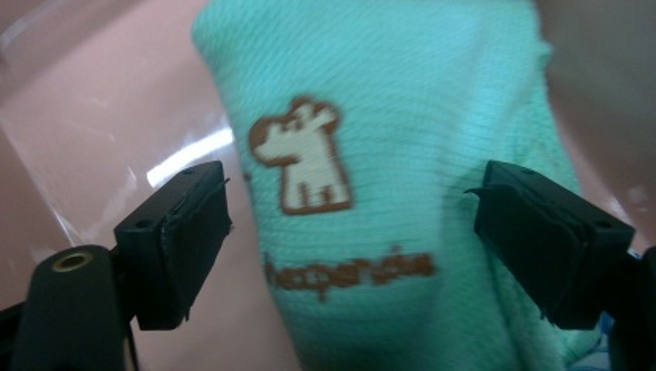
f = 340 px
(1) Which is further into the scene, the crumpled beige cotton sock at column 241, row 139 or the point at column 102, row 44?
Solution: No crumpled beige cotton sock in view, so I can't say.
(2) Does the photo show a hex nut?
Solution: No.
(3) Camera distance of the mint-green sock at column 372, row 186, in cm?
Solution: 7.3 cm.
